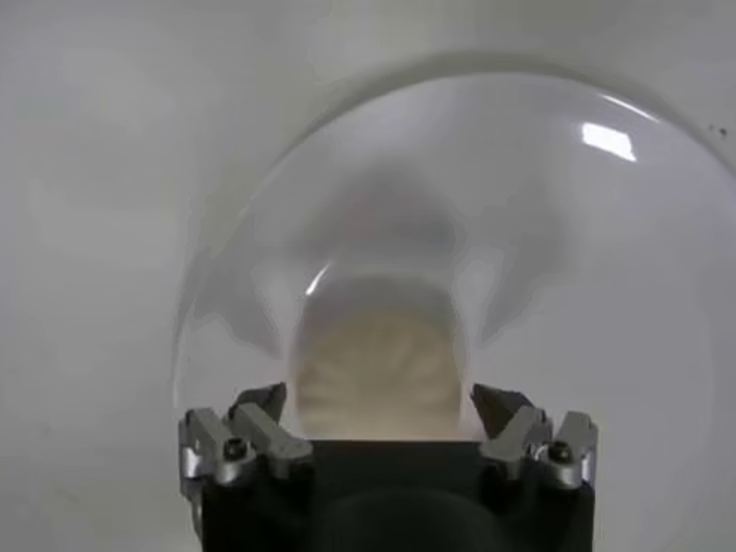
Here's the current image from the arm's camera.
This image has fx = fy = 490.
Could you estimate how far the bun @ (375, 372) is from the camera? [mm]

Maybe 265 millimeters.

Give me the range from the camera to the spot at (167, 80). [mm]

Looks like 250 millimeters.

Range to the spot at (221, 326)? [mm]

Approximately 232 millimeters.

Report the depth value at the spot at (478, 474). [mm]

Somewhere near 149 millimeters.

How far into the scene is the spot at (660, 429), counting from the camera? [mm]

263 millimeters, roughly.

